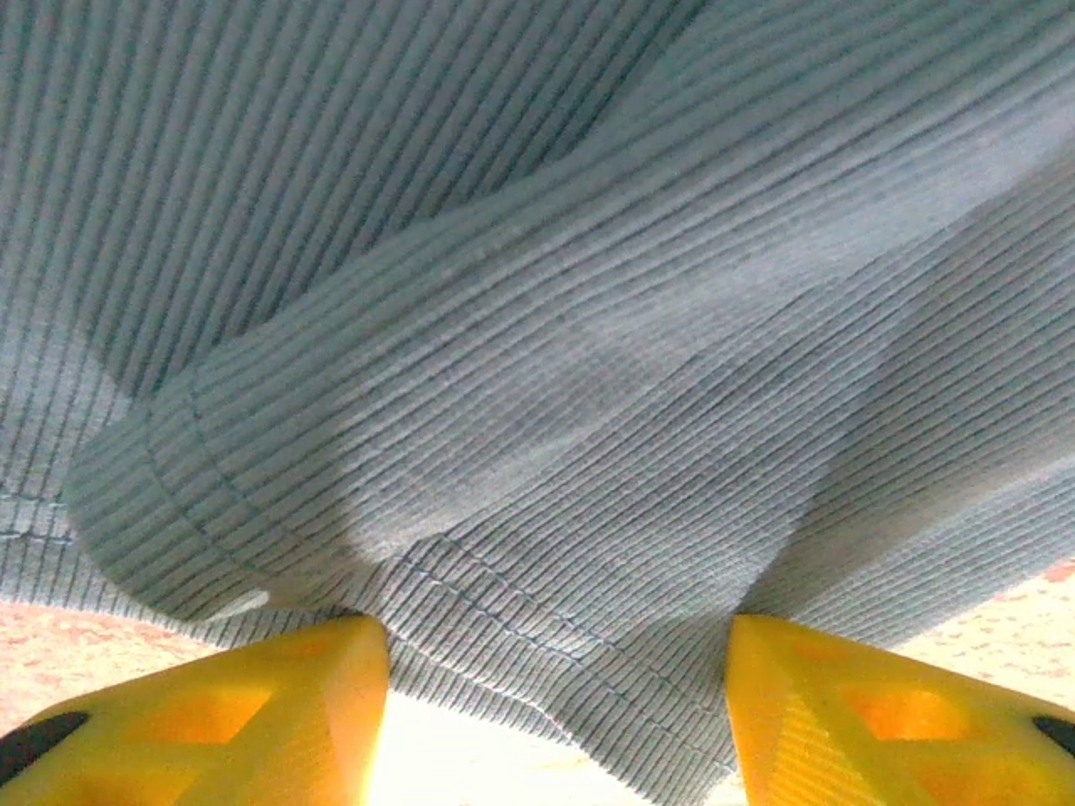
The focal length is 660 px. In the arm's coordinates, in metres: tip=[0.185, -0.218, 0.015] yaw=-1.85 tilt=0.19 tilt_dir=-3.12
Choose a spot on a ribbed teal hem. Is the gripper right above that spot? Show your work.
Ribbed teal hem: pixel (534, 645)
Where the gripper would land: (554, 651)
Error right in the image ≈ -0.002 m
Error up in the image ≈ 0.005 m
Image right, in the arm's axes = (cos(yaw), sin(yaw)) = (cos(-1.85), sin(-1.85)) = (-0.276, -0.961)
Image up, in the arm's axes = (-sin(yaw), cos(yaw)) = (0.961, -0.276)
Move = error right × image right + error up × image up = -0.002 × (-0.276, -0.961) + 0.005 × (0.961, -0.276) = (0.005, 0.001) m
Target = tip + move = (0.185, -0.218) + (0.005, 0.001) = (0.190, -0.217) m
Distance to move = √(0.005² + 0.001²) = 0.005 m
Lined up (within 0.02 m)? 0.005 < 0.02, so yes
